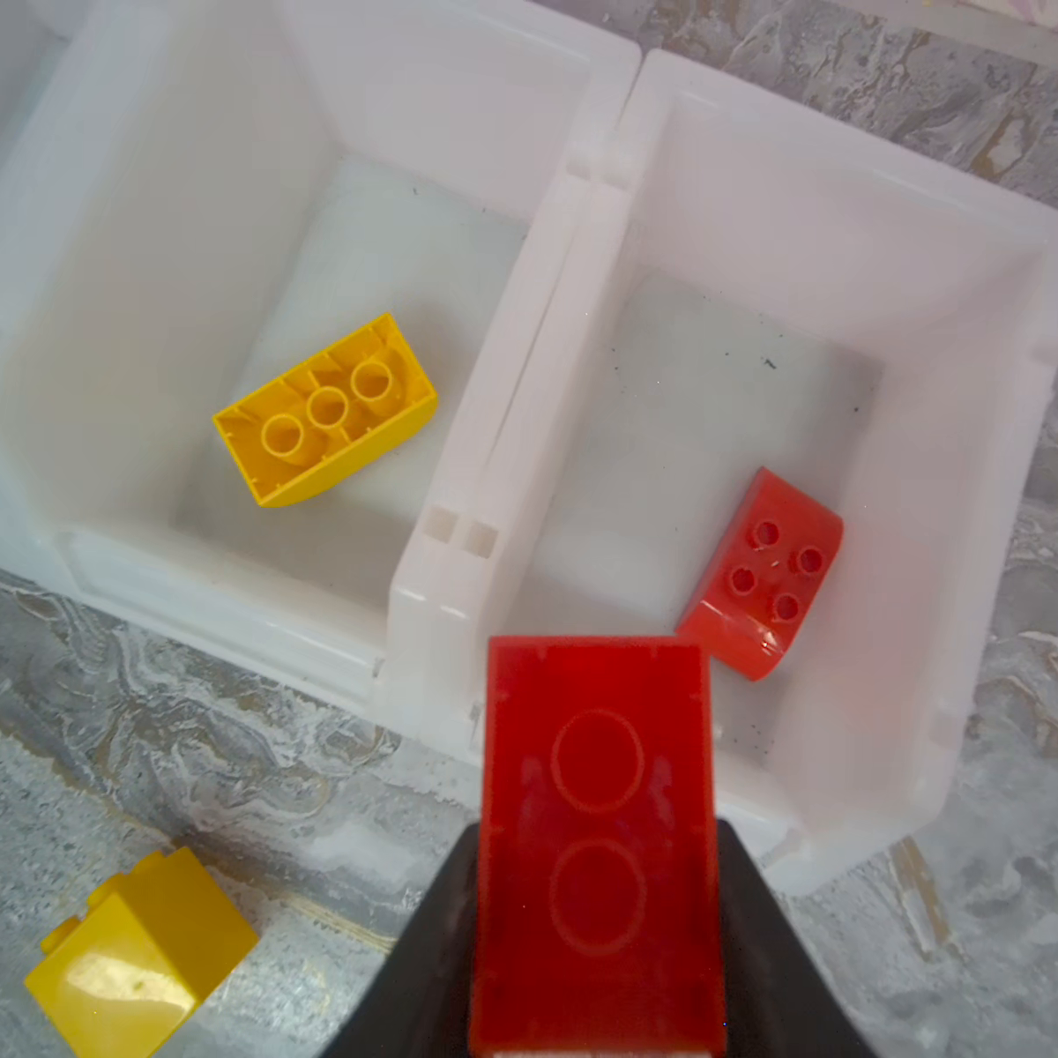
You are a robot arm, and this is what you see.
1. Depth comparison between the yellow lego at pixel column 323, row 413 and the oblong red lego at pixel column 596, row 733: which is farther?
The yellow lego
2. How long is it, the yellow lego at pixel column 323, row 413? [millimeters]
64 millimeters
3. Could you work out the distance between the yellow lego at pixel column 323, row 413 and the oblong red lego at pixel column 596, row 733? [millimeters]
157 millimeters
